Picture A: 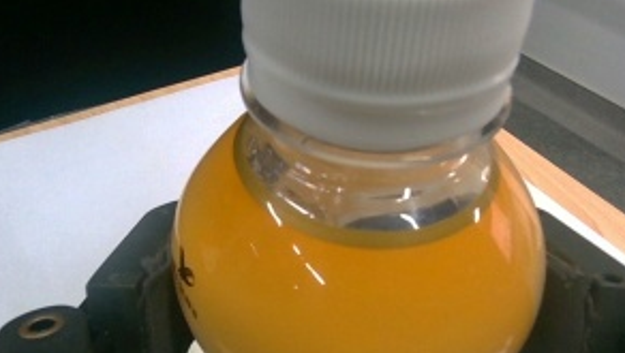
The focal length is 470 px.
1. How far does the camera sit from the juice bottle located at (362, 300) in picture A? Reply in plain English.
The juice bottle located at (362, 300) in picture A appears at a camera distance of 6.0cm.
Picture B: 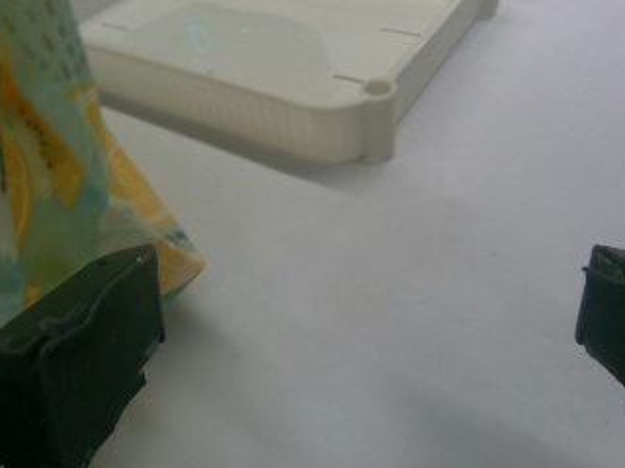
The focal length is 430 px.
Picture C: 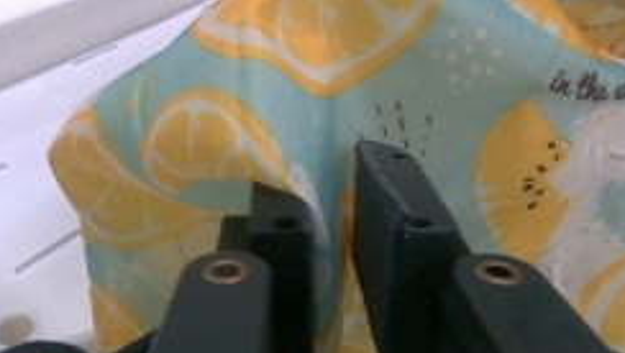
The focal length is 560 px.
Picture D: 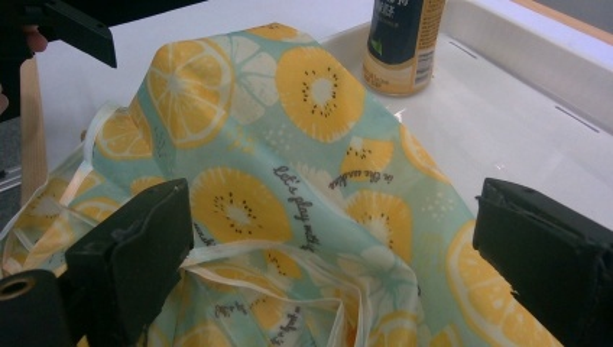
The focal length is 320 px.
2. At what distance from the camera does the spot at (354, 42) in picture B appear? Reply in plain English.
The spot at (354, 42) in picture B lies at roughly 28.9cm from the camera.
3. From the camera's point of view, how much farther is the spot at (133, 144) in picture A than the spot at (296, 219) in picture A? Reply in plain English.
Measured from the camera, the spot at (133, 144) in picture A sits behind the spot at (296, 219) in picture A by 32.3cm.
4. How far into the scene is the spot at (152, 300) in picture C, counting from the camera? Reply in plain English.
In camera coordinates, the spot at (152, 300) in picture C has a depth of 13.5cm.
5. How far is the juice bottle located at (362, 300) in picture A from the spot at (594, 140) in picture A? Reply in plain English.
The vector from the juice bottle located at (362, 300) in picture A to the spot at (594, 140) in picture A has a length of 169.9cm.
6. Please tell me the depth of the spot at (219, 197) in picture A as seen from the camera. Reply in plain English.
Looking through the camera, the spot at (219, 197) in picture A is about 6.9cm away.
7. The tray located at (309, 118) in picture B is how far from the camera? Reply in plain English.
The camera is separated from the tray located at (309, 118) in picture B by 19.3cm.
